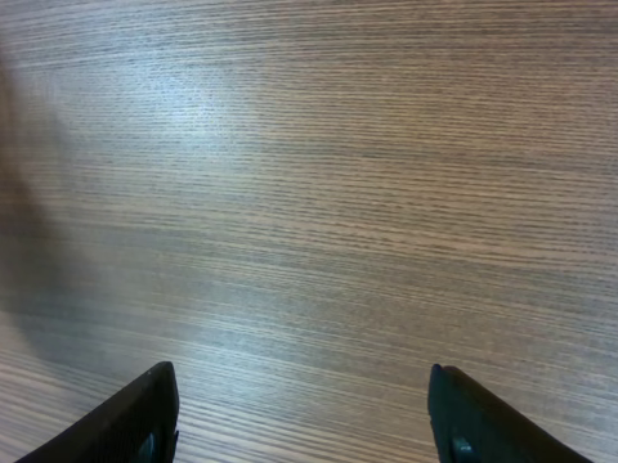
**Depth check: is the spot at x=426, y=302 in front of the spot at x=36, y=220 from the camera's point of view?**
Yes.

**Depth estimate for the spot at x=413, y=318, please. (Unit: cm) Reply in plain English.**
I'd say 23.9 cm.

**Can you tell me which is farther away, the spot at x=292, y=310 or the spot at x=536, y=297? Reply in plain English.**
The spot at x=292, y=310 is deeper.

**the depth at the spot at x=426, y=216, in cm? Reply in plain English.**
That's 22.4 cm.

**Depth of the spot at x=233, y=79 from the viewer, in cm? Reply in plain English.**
Roughly 23.7 cm.

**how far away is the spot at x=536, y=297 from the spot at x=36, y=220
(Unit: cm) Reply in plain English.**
Around 33.1 cm, point to point.

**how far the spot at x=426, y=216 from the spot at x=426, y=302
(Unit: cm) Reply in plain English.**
4.9 cm or so.

